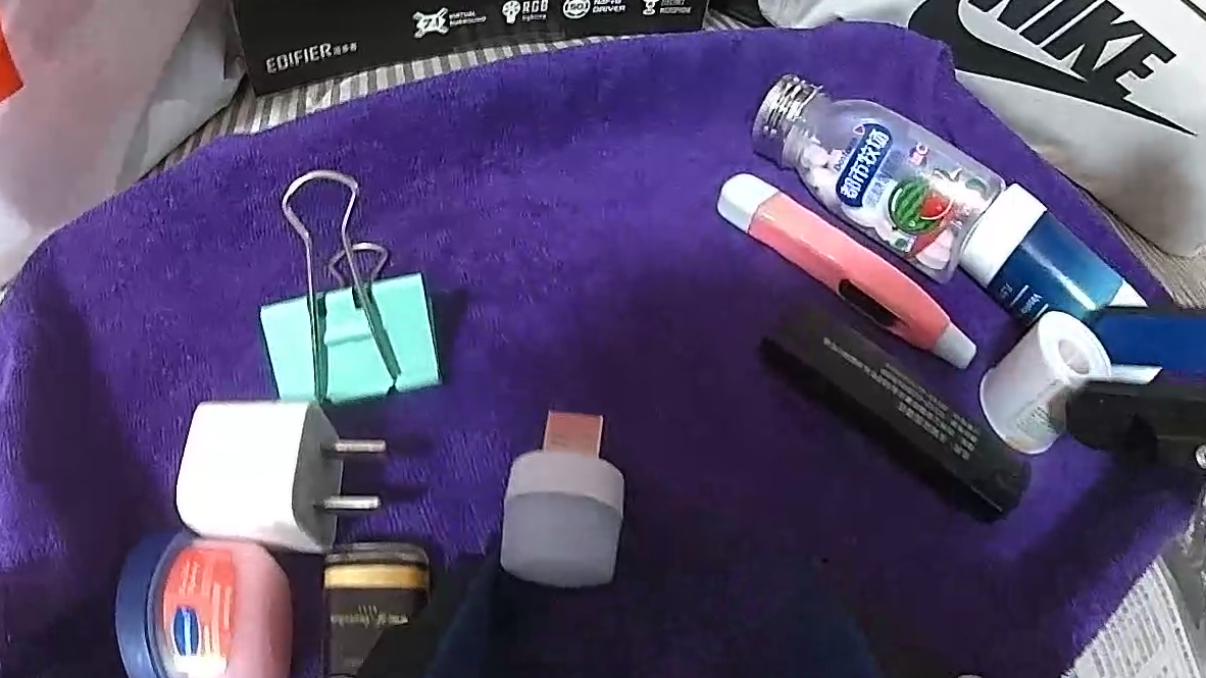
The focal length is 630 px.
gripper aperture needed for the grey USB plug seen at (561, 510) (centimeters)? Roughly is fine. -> 2 centimeters
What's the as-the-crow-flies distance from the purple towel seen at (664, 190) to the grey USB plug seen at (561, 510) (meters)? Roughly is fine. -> 0.12 meters
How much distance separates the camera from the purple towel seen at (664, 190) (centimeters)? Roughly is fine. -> 19 centimeters
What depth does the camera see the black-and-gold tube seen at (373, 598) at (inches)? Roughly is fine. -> 4 inches
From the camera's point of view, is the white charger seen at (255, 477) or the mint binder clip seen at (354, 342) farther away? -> the mint binder clip
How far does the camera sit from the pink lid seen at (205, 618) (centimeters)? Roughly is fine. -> 9 centimeters
